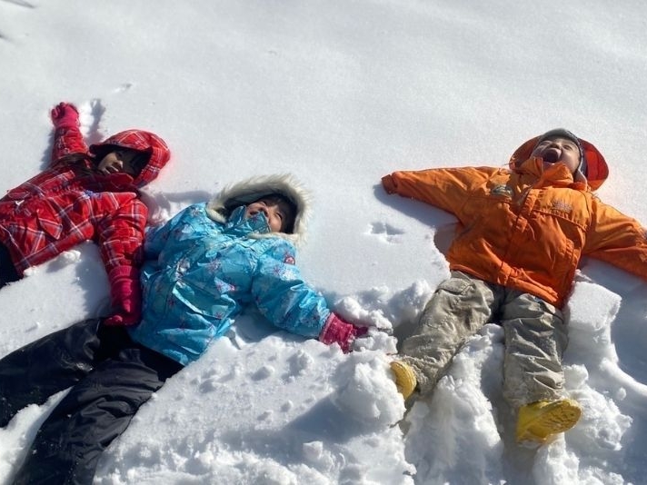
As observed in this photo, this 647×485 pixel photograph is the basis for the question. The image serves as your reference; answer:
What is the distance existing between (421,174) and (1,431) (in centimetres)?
212

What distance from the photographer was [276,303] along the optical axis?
9.02 feet

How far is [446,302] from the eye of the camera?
2808 millimetres

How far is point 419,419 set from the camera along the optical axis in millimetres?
2523

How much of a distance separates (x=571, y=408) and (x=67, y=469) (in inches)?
65.2

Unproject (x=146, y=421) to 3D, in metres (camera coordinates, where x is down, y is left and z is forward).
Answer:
(0.62, 0.61, 2.42)

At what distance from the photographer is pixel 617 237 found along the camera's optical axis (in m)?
3.06

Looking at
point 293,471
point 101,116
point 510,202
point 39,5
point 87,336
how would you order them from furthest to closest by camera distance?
point 39,5 → point 101,116 → point 510,202 → point 87,336 → point 293,471

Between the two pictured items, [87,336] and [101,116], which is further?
[101,116]

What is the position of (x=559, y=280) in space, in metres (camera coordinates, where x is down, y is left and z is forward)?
(0.16, -0.98, 2.96)

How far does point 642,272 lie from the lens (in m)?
2.97

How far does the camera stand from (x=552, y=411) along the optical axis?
238 centimetres

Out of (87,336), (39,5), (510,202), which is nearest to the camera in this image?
(87,336)

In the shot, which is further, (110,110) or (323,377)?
(110,110)

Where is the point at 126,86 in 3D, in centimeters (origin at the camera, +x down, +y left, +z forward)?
(-92, 117, 413)

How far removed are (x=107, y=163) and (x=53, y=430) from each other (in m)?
1.49

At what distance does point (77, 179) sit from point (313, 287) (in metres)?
1.35

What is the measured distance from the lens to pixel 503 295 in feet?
9.66

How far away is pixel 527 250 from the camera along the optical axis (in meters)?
3.01

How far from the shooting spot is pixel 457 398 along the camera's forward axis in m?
2.50

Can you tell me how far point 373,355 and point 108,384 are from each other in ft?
3.14

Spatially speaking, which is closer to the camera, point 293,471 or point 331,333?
point 293,471

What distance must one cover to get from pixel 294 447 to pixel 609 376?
126 centimetres
